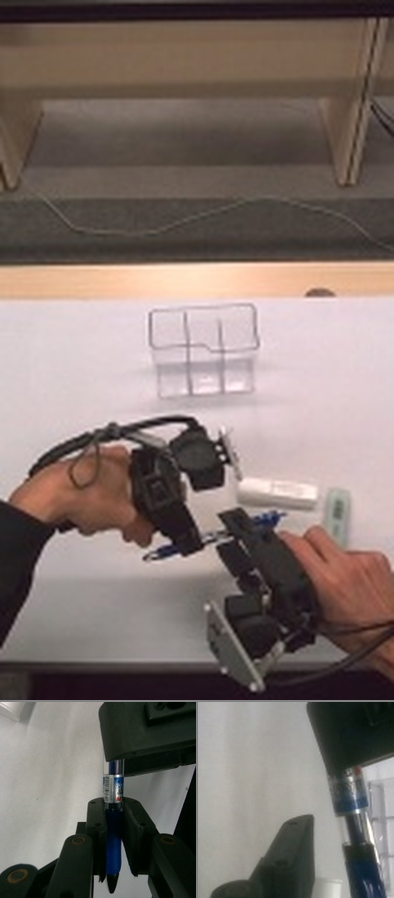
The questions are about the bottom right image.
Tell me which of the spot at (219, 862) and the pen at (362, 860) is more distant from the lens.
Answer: The spot at (219, 862) is farther.
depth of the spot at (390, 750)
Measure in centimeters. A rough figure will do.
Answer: Estimated at 8 cm.
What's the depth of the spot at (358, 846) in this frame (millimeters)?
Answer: I'd say 94 mm.
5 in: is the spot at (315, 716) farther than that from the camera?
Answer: no
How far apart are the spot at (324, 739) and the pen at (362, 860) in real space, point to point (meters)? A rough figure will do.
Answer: I get 0.04 m.
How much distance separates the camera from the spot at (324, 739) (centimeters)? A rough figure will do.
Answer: Depth: 9 cm.
